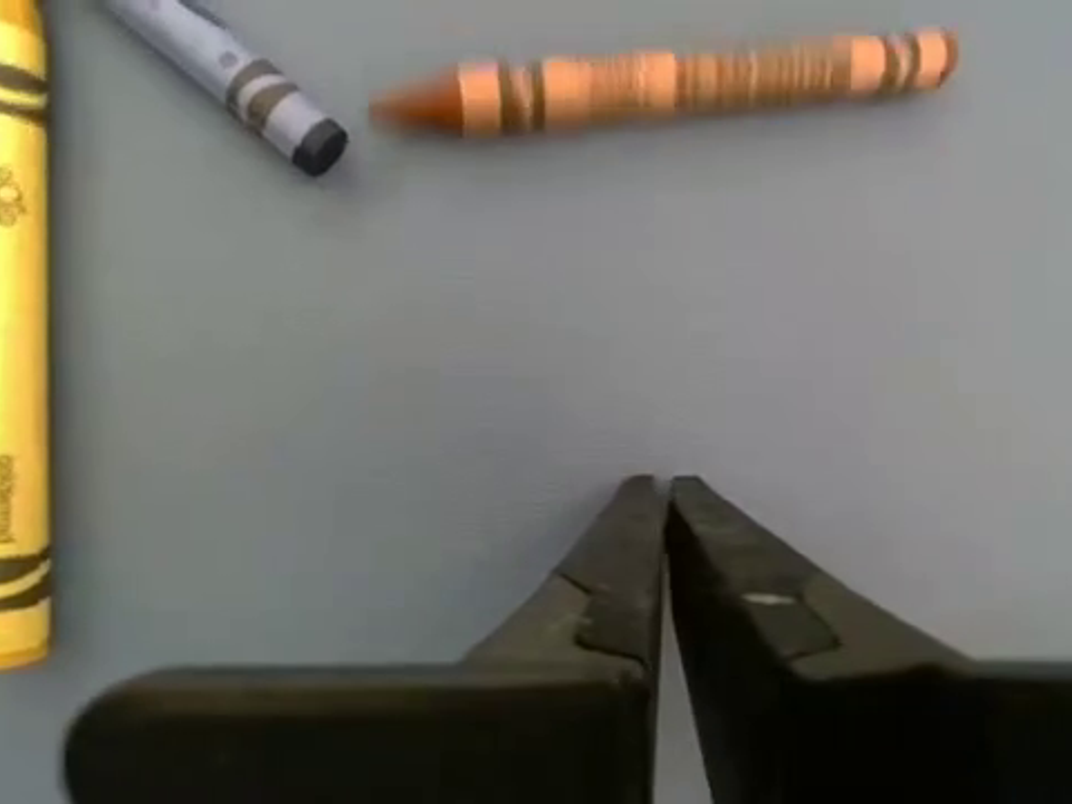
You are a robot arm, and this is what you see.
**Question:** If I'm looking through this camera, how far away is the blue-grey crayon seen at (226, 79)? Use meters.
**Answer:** Roughly 0.093 meters

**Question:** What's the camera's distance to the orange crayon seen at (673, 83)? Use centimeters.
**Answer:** Roughly 10.5 centimeters

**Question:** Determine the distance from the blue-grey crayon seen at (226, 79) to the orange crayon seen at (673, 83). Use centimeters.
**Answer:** Roughly 6.0 centimeters

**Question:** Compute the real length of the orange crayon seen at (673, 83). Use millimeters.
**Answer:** Roughly 89 millimeters

